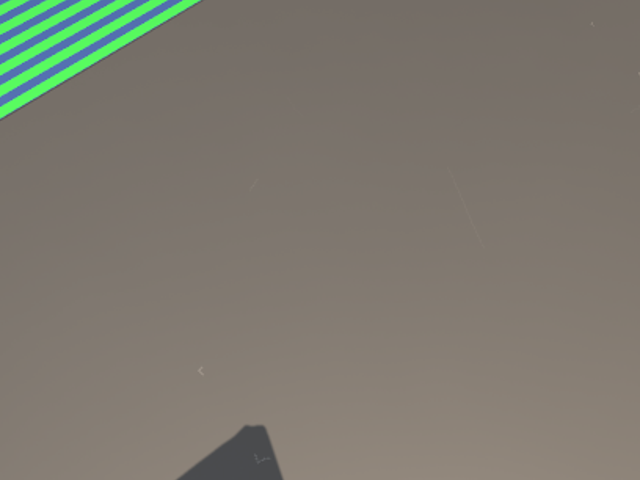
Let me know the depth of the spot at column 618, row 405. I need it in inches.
approximately 10.4 inches
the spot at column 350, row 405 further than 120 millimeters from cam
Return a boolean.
true
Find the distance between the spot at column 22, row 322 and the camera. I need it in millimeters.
approximately 235 millimeters
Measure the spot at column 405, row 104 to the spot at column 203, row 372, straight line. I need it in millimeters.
approximately 131 millimeters
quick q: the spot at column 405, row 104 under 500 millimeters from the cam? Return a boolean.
true
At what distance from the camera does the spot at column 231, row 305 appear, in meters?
approximately 0.251 meters
